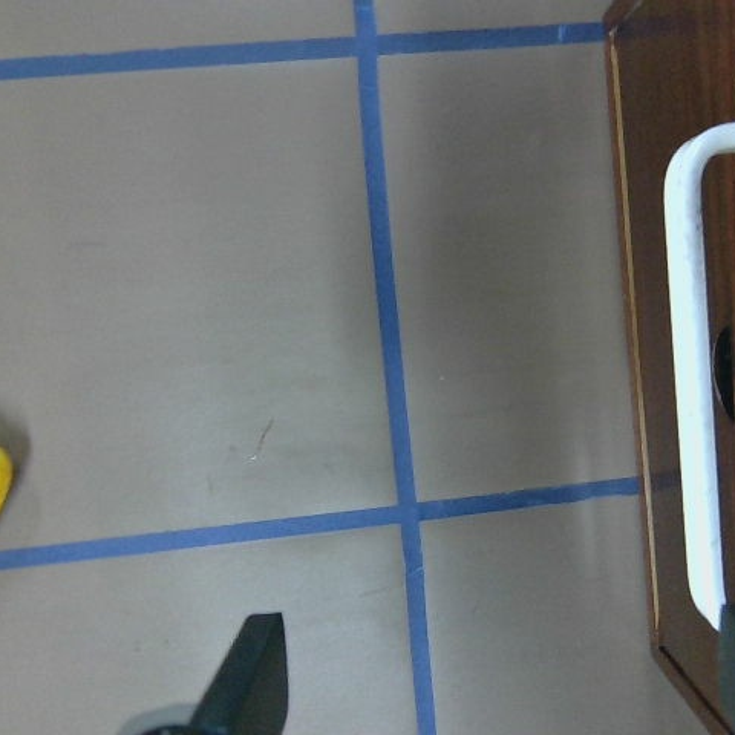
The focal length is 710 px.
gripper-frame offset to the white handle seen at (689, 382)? 66 mm to the right; 46 mm up; 72 mm forward
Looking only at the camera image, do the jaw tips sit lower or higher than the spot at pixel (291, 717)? higher
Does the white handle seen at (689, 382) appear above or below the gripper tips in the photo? above
